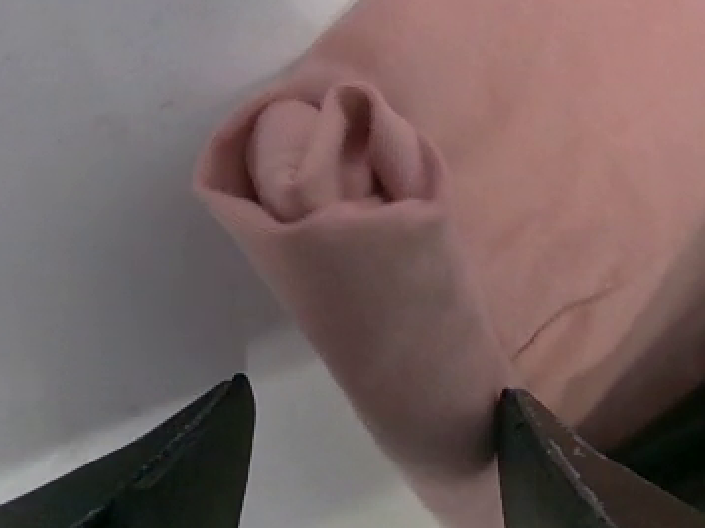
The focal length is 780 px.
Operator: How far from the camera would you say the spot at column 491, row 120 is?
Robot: Its depth is about 6.3 in.
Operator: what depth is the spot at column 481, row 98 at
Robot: 6.2 in or so.
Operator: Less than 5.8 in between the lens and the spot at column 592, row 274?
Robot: no
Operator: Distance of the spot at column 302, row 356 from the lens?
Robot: Maybe 6.5 in.
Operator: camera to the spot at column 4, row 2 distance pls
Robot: The depth is 4.6 in.
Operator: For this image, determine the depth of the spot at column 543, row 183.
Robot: The camera is 6.7 in from the spot at column 543, row 183.
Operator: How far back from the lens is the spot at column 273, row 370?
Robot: Its depth is about 6.4 in.
